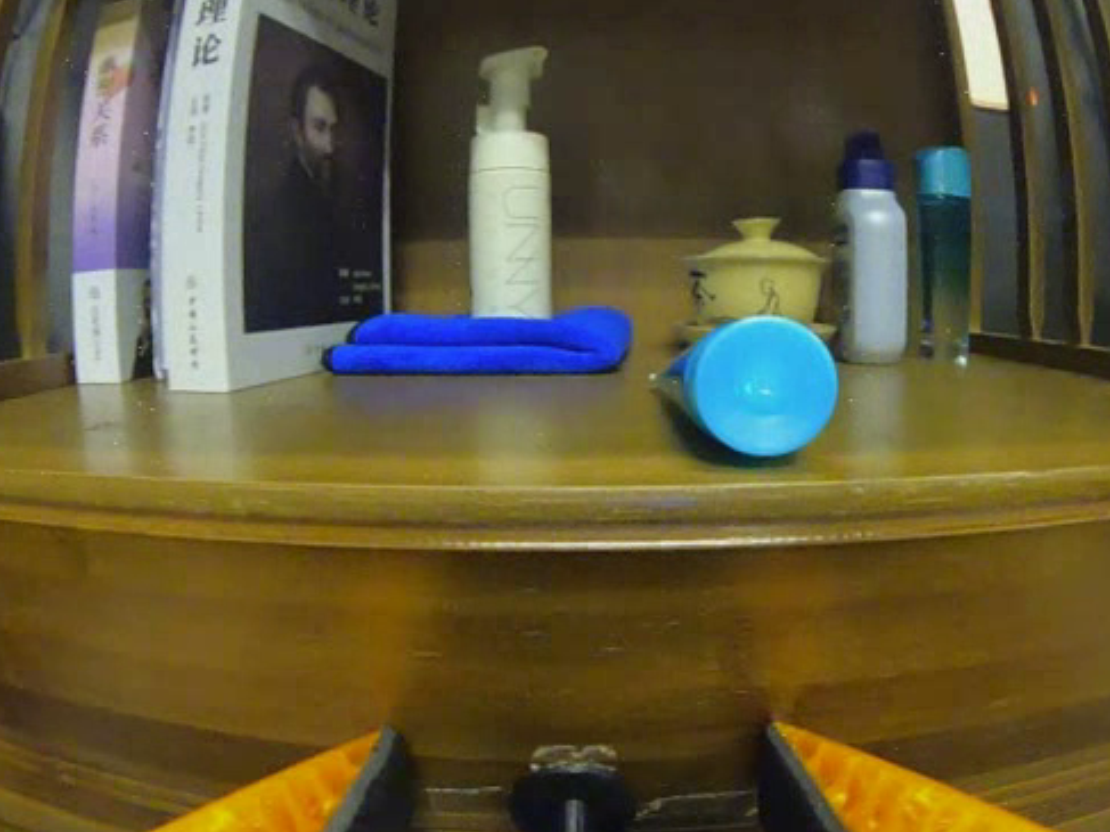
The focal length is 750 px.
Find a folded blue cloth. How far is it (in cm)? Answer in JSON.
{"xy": [482, 343], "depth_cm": 35.6}
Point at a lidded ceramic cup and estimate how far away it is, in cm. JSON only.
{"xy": [757, 272], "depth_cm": 36.8}
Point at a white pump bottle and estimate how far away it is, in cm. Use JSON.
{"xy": [509, 188], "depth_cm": 38.7}
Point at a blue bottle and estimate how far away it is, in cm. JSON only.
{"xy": [753, 386], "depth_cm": 15.8}
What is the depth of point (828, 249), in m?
0.49
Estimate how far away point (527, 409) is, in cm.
24.0
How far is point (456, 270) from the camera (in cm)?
50.1
